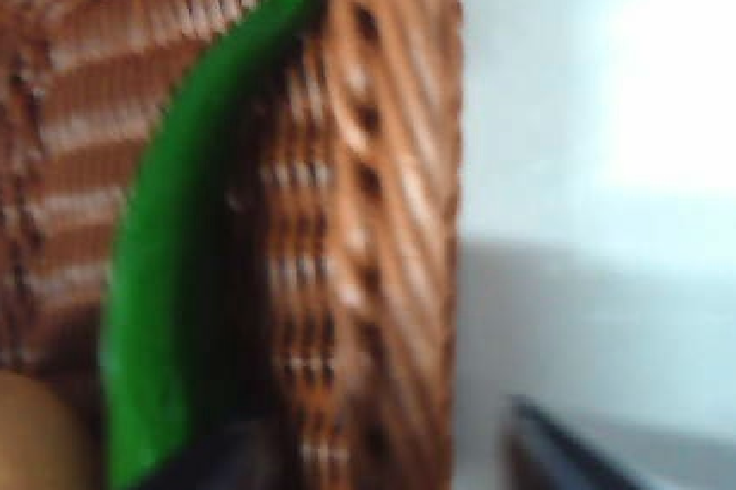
Is the horizontal gap from the basket at pixel 24,2 to the left edge bigger than half the image width? Answer in JSON. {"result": "no"}
If the camera wanted to lean toward the basket at pixel 24,2, which way would it lean, right or left? Answer in JSON. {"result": "left"}
